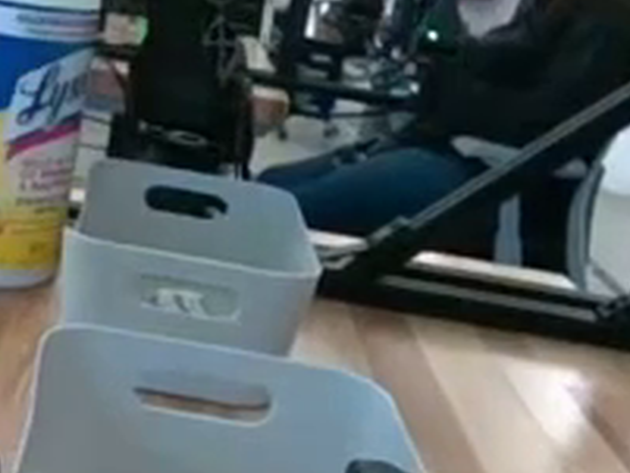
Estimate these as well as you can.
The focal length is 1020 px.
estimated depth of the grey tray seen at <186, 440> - 43.0cm
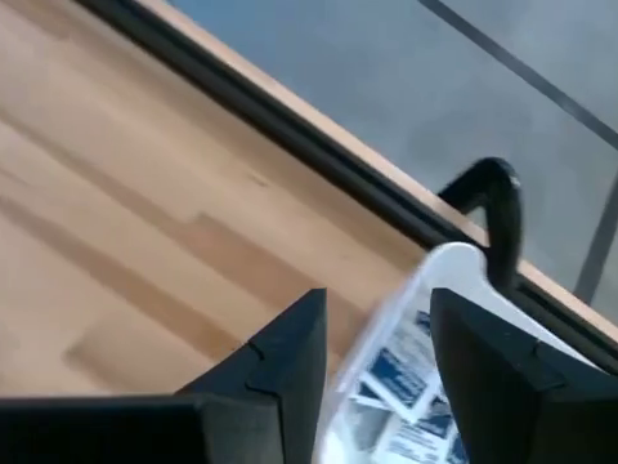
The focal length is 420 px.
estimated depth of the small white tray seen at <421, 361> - 25.2cm
